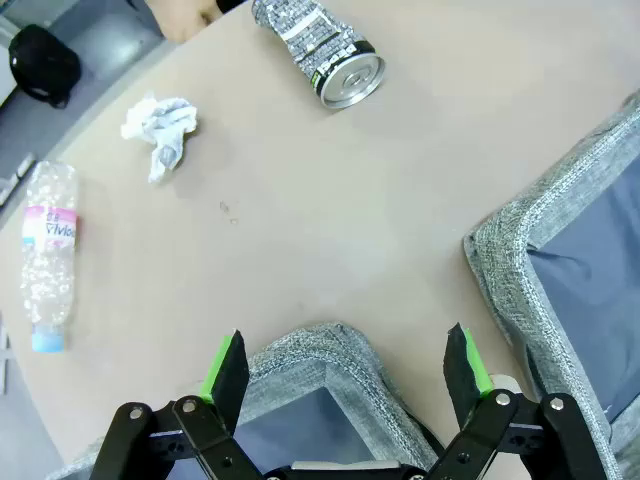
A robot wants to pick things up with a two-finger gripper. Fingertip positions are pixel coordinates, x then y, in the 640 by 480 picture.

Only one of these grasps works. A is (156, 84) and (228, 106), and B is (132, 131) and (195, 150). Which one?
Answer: B

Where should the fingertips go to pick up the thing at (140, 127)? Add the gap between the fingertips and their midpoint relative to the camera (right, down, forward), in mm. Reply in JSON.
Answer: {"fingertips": [[145, 186], [196, 97]], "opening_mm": 81, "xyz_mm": [-121, -82, 260]}

